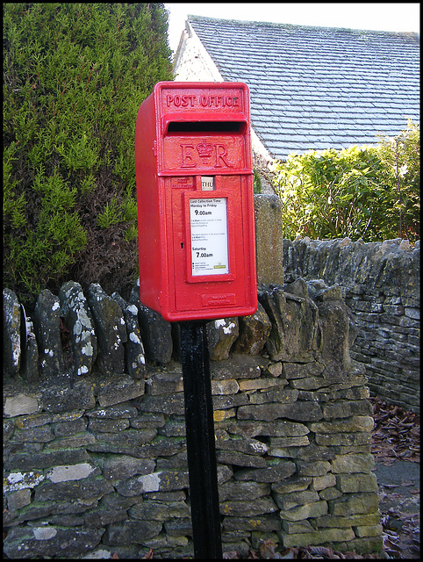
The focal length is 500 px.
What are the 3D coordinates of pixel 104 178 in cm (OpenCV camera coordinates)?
(-68, -65, 316)

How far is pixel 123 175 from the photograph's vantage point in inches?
125

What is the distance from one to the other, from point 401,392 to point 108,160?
4.11m

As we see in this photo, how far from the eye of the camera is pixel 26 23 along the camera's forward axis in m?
2.92

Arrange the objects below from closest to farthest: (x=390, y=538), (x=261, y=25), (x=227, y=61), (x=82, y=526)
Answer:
1. (x=82, y=526)
2. (x=390, y=538)
3. (x=227, y=61)
4. (x=261, y=25)

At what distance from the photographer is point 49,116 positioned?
297 cm

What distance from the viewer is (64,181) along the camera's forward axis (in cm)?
303

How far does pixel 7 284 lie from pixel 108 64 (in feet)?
4.88

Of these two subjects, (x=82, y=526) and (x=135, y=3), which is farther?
(x=135, y=3)

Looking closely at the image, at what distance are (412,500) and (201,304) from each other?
2701 millimetres

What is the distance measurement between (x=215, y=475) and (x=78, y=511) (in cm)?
87

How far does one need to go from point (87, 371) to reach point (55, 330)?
0.28 m

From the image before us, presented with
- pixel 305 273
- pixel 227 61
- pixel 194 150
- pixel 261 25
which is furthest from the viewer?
pixel 261 25

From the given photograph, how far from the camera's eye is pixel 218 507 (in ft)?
7.37

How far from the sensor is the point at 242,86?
2143mm

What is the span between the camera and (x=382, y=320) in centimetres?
566

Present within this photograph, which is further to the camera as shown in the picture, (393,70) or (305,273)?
(393,70)

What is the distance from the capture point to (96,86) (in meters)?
3.09

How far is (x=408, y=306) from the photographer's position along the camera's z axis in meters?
5.26

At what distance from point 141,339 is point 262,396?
78cm

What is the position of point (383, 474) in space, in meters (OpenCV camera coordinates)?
(1.44, 1.61, 4.16)

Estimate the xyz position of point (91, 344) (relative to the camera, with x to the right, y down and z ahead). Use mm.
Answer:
(-634, 337, 2637)

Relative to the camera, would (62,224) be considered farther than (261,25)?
No
